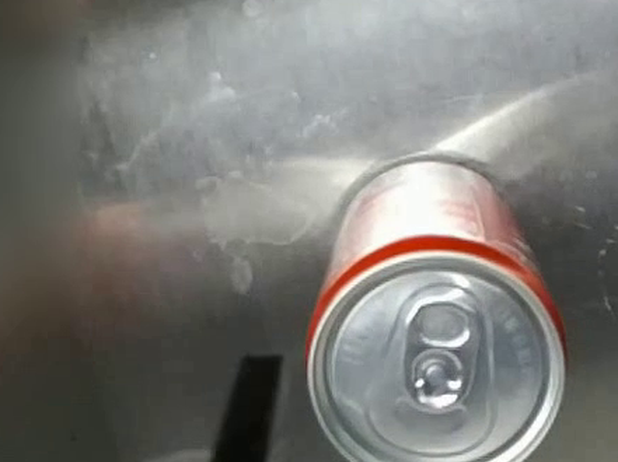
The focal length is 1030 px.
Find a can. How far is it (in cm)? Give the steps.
Location: (433, 340)
Endpoints: (310, 325), (561, 325)
Apparent span = 561 − 310 = 251 px
True span ≈ 5.3 cm
Distance from the camera = focal length × true span / apparent span = 1030 × 5.3 / 251 = 21.7 cm
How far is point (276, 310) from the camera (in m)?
0.328
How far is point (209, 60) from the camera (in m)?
0.308
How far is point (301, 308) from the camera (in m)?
0.328
